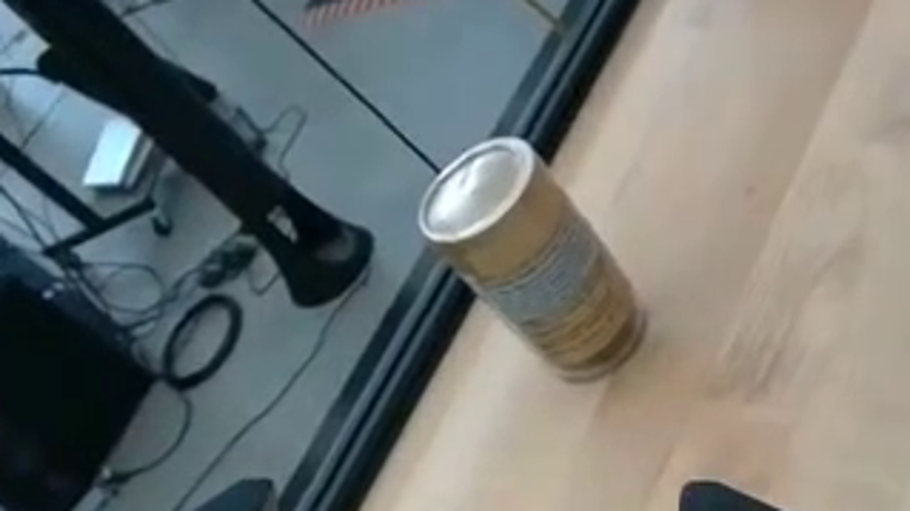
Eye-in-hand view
Q1. Quick question, how long is the tan cylinder near (506, 226)?
A1. 12.1 cm

Q2. How wide is the tan cylinder near (506, 226) where the fingers would close on it?
A2. 5.5 cm

Q3. Where along the depth axis is the tan cylinder near (506, 226), counting from the camera?
A3. 37.7 cm

